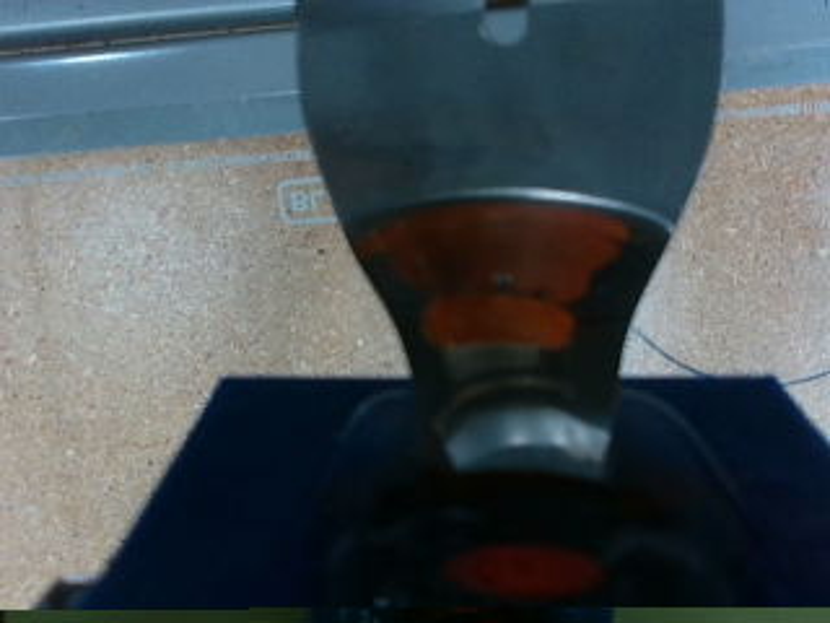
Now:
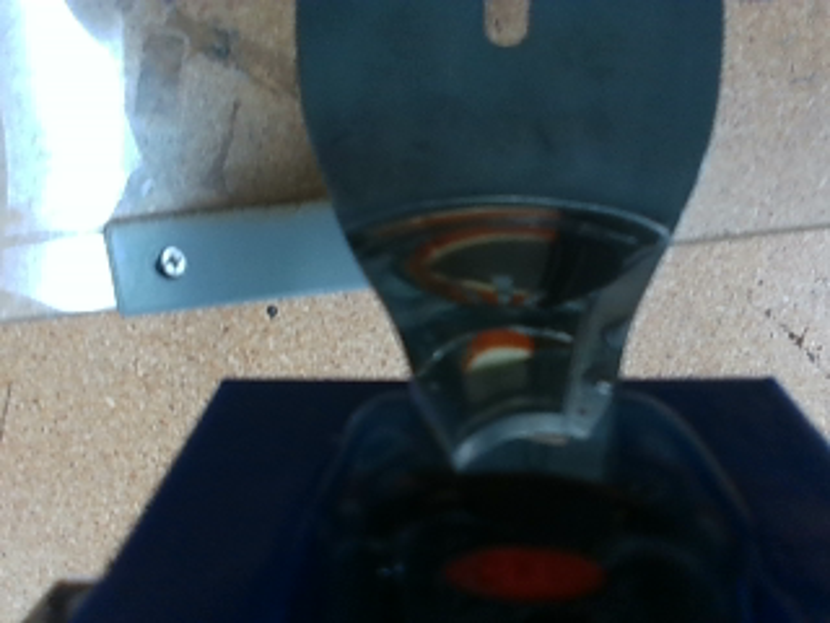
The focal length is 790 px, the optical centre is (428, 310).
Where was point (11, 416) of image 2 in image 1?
out of view
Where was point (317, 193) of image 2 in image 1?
hidden
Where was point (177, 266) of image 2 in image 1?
out of view
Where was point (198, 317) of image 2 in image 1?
out of view
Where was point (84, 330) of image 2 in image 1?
out of view
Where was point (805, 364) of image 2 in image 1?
out of view
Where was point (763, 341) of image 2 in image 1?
out of view
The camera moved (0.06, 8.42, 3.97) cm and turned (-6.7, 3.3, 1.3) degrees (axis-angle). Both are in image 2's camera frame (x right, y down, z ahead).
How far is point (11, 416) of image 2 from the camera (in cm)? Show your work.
Same point in image 1: out of view, so can't triangulate
Estimated depth ≈ 25.5 cm
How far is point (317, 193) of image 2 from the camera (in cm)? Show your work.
Same point in image 1: hidden, so can't triangulate
Estimated depth ≈ 24.2 cm
